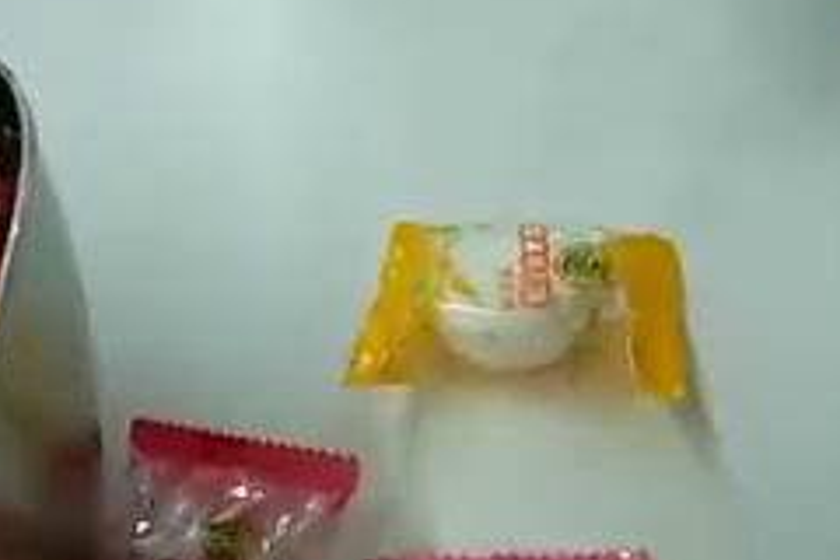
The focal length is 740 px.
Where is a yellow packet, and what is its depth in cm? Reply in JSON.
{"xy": [495, 299], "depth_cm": 15.0}
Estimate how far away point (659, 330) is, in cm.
15.1
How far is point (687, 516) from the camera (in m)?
0.14
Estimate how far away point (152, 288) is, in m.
0.19
